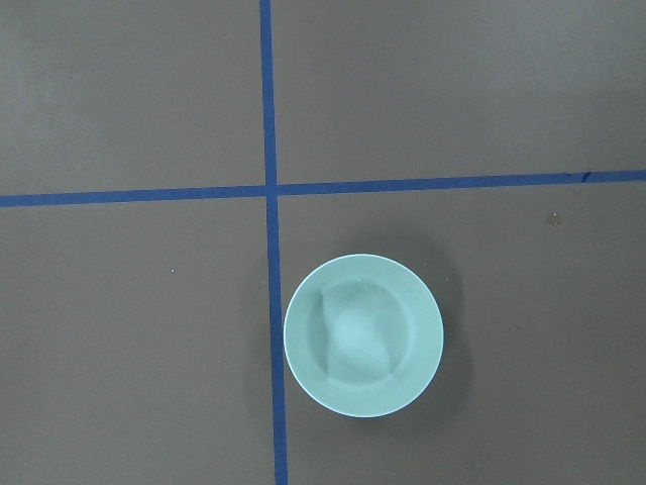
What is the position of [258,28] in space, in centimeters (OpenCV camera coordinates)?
(-6.0, -20.1, 43.6)

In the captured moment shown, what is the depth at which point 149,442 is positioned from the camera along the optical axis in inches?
14.94

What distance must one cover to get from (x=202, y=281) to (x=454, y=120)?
267mm

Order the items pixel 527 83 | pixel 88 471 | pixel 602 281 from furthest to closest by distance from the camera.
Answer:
pixel 527 83 → pixel 602 281 → pixel 88 471

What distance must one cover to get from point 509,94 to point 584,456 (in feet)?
1.05

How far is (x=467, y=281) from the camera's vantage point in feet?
1.33

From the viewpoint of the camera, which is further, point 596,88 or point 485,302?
point 596,88

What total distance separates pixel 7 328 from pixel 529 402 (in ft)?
1.45

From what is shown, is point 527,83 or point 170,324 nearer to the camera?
point 170,324

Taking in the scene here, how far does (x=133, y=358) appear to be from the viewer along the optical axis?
38.9 centimetres

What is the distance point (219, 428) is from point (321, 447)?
0.278 feet

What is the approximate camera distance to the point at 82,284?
0.40m

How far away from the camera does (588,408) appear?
1.282ft

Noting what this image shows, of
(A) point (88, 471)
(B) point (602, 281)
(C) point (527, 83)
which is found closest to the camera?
(A) point (88, 471)

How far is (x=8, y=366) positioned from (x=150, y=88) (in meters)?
0.27

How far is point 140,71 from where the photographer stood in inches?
16.80

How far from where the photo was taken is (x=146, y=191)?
41.0 centimetres

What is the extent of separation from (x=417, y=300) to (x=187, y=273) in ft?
0.64

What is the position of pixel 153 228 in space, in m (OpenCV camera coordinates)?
(-0.146, -0.014, 0.406)

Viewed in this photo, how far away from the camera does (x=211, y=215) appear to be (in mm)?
409

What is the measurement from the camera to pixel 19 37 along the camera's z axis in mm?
429

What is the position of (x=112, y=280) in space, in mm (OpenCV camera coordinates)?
(-179, 30, 398)

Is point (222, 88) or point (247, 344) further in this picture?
point (222, 88)
